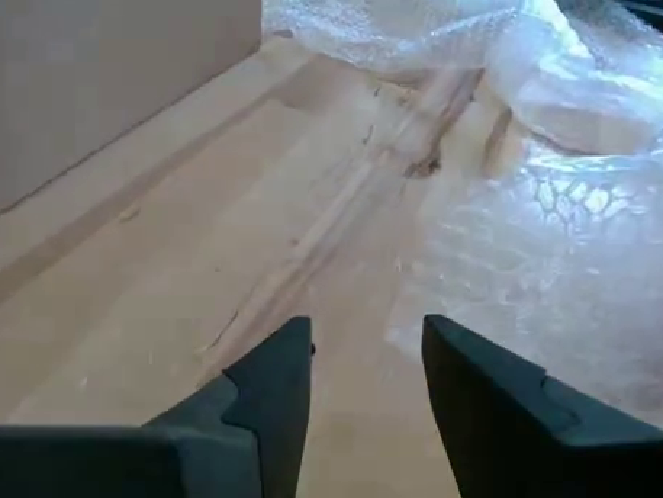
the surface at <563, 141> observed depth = 34 centimetres
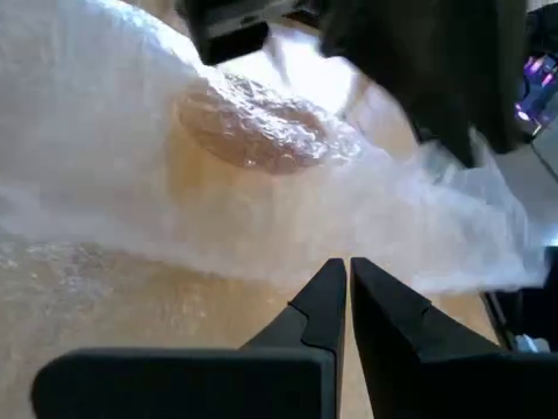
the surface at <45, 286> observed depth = 21 centimetres
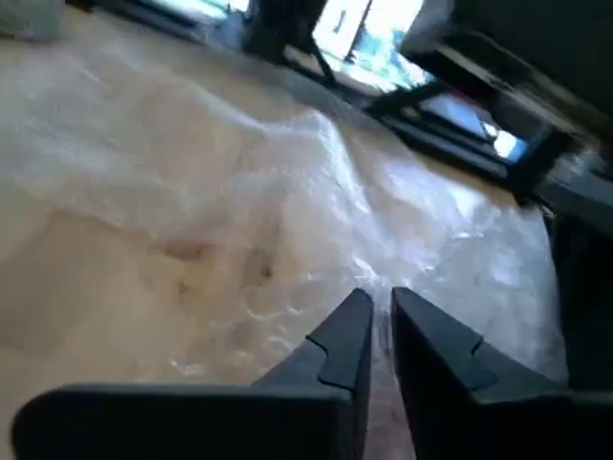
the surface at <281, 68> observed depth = 53 centimetres
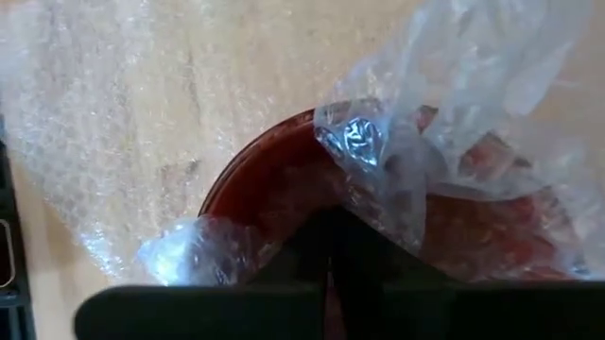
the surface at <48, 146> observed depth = 20 centimetres
